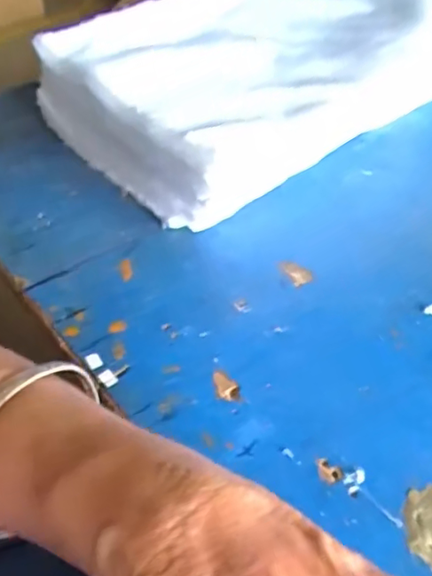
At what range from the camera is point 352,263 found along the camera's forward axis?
0.45 metres

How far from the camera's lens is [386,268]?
442 mm

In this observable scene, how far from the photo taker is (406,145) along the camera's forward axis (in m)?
0.56

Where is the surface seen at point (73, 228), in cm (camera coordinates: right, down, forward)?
(-12.3, -5.1, 48.4)

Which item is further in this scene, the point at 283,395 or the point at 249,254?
the point at 249,254

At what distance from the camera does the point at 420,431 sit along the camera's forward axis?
0.34 metres

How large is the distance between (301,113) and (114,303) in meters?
0.21

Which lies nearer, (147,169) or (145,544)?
(145,544)

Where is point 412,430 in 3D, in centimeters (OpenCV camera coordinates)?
(12.1, 8.8, 34.6)

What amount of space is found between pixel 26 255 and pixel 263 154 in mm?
213

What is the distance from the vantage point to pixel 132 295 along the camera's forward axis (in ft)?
1.41

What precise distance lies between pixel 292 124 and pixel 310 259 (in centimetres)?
10.9

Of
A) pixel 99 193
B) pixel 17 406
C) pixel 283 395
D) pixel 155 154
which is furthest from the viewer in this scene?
pixel 99 193

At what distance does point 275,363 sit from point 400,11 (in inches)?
14.18

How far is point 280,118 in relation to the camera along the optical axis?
42.1cm

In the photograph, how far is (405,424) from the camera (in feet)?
1.15

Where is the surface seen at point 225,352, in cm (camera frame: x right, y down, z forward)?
(0.7, 4.5, 39.3)

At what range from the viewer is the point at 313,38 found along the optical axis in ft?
1.63

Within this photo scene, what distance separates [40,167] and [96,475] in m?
0.47

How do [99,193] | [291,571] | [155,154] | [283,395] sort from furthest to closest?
[99,193]
[155,154]
[283,395]
[291,571]

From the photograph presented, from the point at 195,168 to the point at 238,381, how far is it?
0.507 ft

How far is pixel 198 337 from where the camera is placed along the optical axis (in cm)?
40.3

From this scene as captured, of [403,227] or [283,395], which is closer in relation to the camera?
[283,395]
